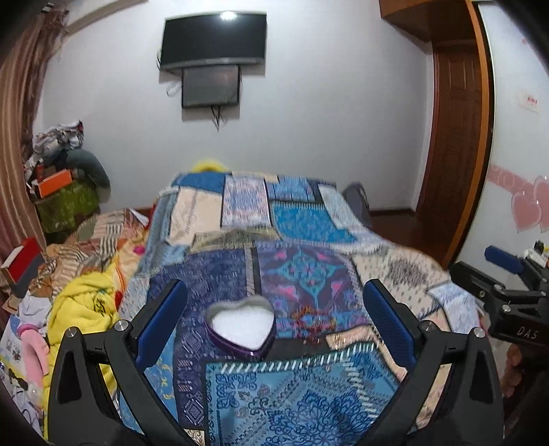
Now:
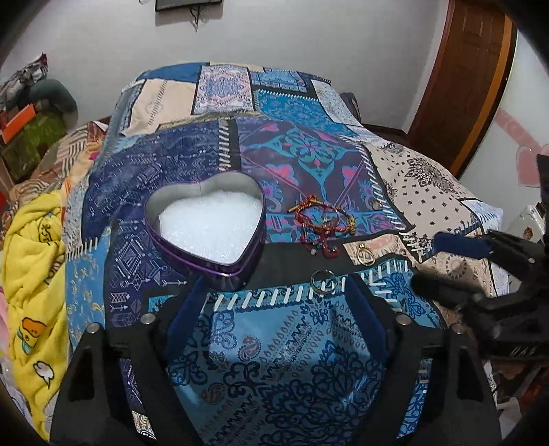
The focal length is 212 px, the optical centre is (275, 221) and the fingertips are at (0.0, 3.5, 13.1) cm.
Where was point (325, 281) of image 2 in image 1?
[310, 358]
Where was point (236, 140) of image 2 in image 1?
[257, 267]
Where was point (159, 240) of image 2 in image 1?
[212, 333]
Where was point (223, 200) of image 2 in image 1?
[250, 311]
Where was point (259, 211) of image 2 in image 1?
[271, 320]
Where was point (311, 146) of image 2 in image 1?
[309, 269]
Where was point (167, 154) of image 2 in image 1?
[210, 274]
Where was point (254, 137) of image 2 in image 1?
[270, 264]
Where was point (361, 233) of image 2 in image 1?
[339, 329]
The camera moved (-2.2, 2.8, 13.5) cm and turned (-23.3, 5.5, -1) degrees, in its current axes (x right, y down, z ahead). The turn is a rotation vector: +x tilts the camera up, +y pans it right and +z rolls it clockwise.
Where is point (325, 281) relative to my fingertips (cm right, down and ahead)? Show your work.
Same point in image 1: (310, 358)
Lens distortion: too large to triangulate
Depth ≈ 16.4 cm
Right of the camera ≈ 4.1 cm
Down from the camera ≈ 4.9 cm
From the fingertips = (right, down, depth) − fingertips = (4.1, 4.9, 16.4) − (0.0, 3.5, 13.1) = (4.1, 1.4, 3.3) cm
If I closed now, would that point be between the fingertips? no
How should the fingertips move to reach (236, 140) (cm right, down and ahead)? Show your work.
Same point in image 1: (257, 267)
Lens distortion: too large to triangulate
Depth ≈ 25.3 cm
Right of the camera ≈ -5.0 cm
Down from the camera ≈ -10.3 cm
From the fingertips = (right, down, depth) − fingertips = (-5.0, -10.3, 25.3) − (0.0, 3.5, 13.1) = (-5.0, -13.8, 12.2) cm
If I closed now, would that point be between the fingertips? no
